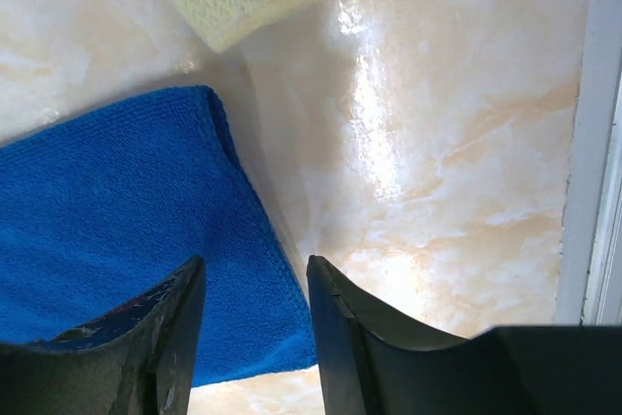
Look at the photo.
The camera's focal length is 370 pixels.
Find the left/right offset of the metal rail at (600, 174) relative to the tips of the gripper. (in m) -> right: 0.126
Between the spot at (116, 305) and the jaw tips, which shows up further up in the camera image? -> the jaw tips
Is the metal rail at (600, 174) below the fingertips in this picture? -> no
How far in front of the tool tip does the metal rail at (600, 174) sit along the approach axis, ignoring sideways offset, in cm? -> 1.6
